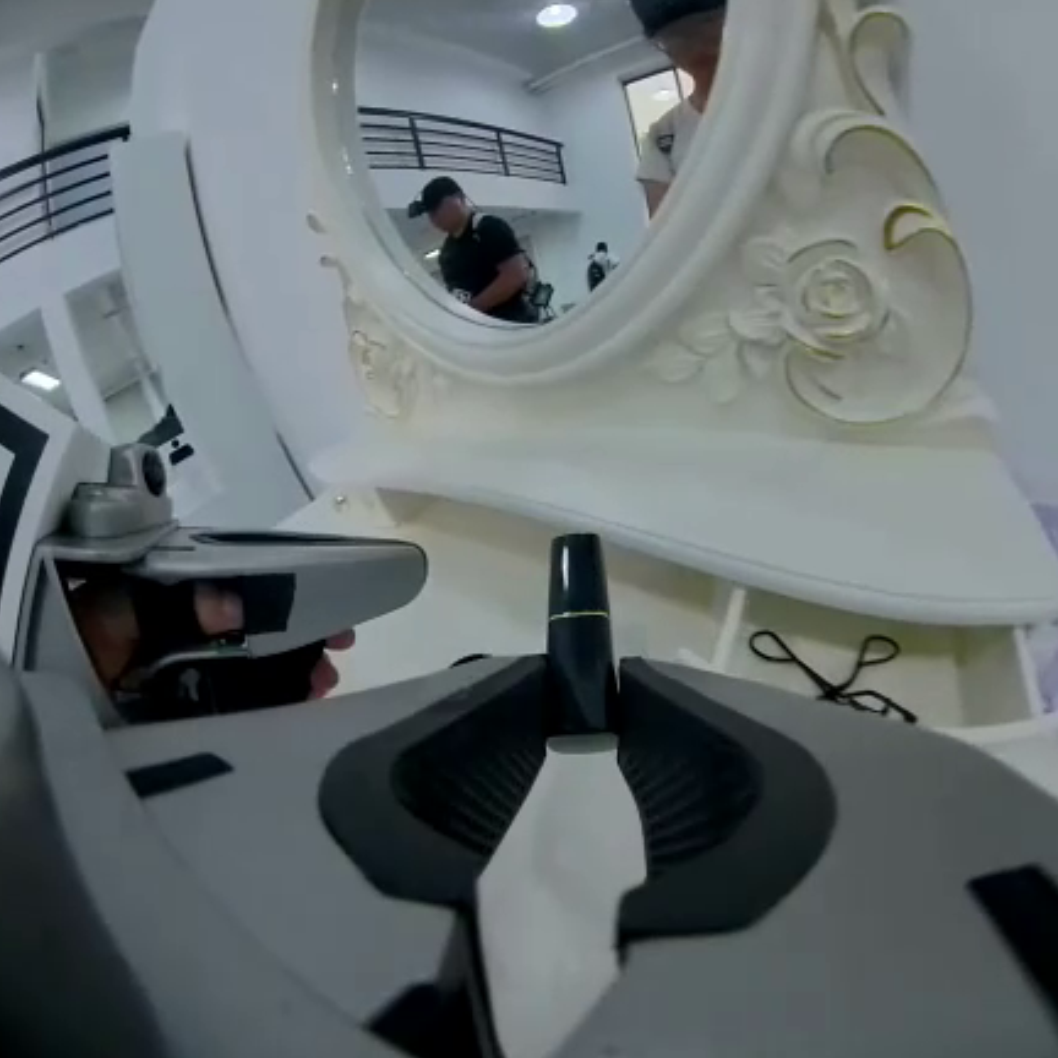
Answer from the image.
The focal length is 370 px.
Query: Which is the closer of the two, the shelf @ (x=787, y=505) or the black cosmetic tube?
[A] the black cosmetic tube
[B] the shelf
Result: [A] the black cosmetic tube
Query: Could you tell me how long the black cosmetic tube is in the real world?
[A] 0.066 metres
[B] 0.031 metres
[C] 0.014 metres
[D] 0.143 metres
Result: [A] 0.066 metres
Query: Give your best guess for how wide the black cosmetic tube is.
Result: 0.021 metres.
